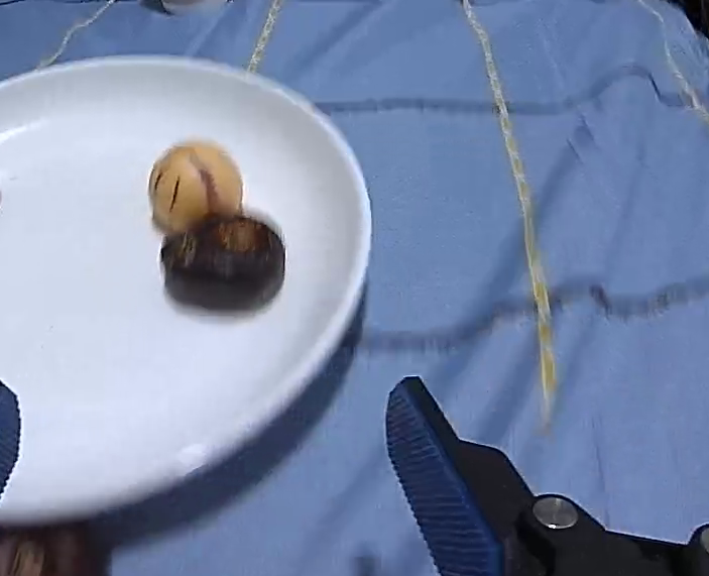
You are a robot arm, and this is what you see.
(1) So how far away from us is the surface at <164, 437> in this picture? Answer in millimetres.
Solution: Close to 190 mm.
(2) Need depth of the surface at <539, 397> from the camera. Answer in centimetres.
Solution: Roughly 20.4 cm.
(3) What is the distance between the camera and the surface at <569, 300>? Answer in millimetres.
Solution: Depth: 228 mm.
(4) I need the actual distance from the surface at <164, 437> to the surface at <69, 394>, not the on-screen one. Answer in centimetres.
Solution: Just about 4.5 cm.
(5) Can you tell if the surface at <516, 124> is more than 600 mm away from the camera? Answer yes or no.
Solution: no
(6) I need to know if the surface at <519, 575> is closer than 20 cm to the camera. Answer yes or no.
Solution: yes
